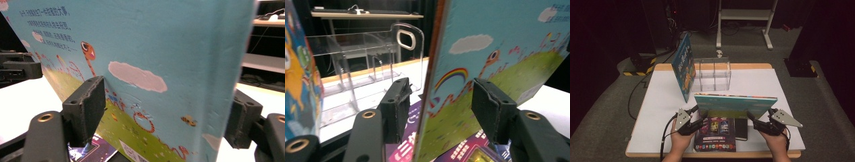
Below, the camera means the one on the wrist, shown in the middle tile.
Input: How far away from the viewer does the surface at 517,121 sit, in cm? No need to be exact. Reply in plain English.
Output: In camera coordinates, the surface at 517,121 has a depth of 7 centimeters.
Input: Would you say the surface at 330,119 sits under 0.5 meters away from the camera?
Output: yes
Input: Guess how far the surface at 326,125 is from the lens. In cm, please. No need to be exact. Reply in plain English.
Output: The surface at 326,125 has a depth from the camera of 26 centimeters.
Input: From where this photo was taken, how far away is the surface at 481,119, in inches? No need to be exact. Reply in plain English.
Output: The surface at 481,119 has a depth from the camera of 4 inches.
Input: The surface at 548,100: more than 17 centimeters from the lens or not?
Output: yes
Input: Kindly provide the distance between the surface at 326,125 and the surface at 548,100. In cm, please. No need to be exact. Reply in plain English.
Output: Measured in 3D, the distance from the surface at 326,125 to the surface at 548,100 is 53 centimeters.
